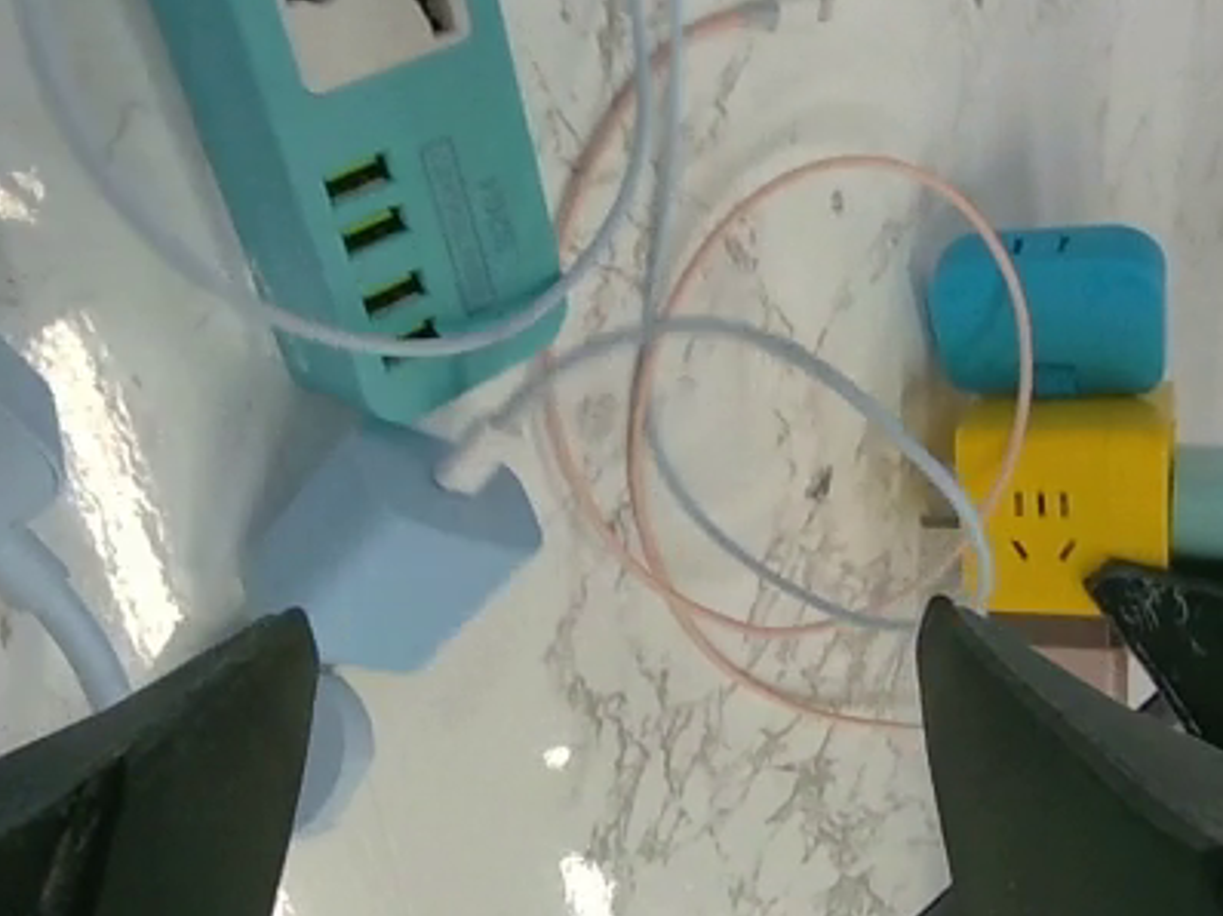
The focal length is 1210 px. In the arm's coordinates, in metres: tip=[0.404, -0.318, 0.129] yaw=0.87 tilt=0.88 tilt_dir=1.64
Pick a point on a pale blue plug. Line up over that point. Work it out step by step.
Pale blue plug: pixel (394, 557)
Spot straight below the gripper: (223, 439)
Error right in the image ≈ 0.014 m
Error up in the image ≈ -0.017 m
Image right, in the arm's axes = (cos(yaw), sin(yaw)) = (cos(0.87), sin(0.87)) = (0.645, 0.764)
Image up, in the arm's axes = (-sin(yaw), cos(yaw)) = (-0.764, 0.645)
Move = error right · image right + error up · image up = 0.014 · (0.645, 0.764) + (-0.017) · (-0.764, 0.645) = (0.022, 0.000) m
Goal = tip + move = (0.404, -0.318) + (0.022, 0.000) = (0.426, -0.318) m
Distance to move = √(0.022² + 0.000²) = 0.022 m
Lined up before moving (within 0.02 m)? 0.022 ≥ 0.02, so no
